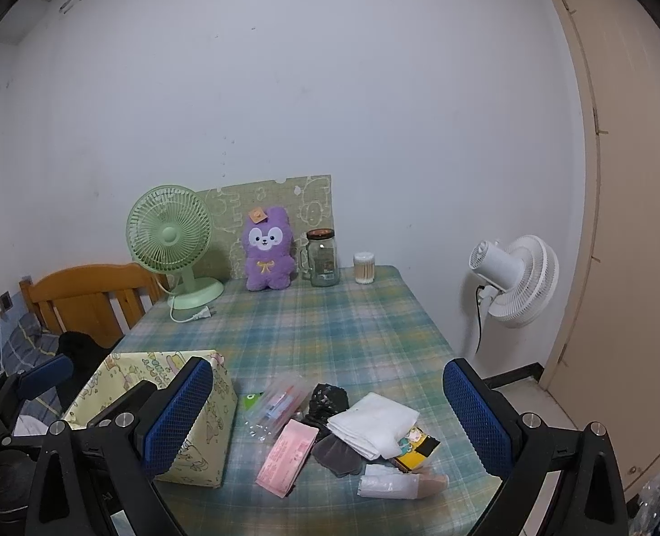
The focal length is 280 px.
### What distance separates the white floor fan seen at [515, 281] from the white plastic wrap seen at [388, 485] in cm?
68

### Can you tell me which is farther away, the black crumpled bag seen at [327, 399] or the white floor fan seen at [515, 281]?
white floor fan

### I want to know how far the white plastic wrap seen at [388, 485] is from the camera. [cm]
21

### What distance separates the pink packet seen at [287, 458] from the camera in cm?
25

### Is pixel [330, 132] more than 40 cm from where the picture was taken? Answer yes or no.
yes

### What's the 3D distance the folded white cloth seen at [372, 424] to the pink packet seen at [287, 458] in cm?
11

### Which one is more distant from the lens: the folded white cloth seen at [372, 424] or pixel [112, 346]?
pixel [112, 346]

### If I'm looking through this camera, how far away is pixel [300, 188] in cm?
76

